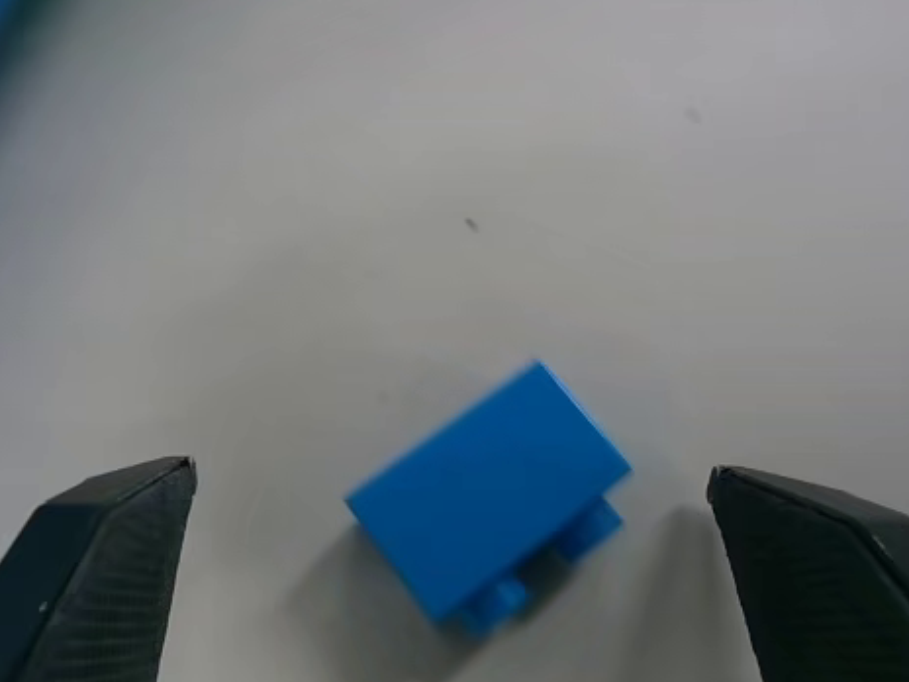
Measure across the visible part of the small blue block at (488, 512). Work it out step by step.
Physical size ≈ 3.0 cm
Opposite edges: (402, 577), (599, 431)
Size in pixels = sqrt((599 - 402)^2 + (577 - 431)^2) = 245 px
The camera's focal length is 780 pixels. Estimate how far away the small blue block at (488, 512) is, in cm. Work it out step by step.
Distance from the camera = focal length * physical size / size in pixels = 780 * 3.0 / 245 = 9.6 cm
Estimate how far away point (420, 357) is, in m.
0.112
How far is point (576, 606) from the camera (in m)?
0.103
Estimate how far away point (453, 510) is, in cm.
9.4
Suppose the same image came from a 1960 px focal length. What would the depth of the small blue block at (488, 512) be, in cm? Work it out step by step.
Distance from the camera = focal length * physical size / size in pixels = 1960 * 3.0 / 245 = 24.0 cm
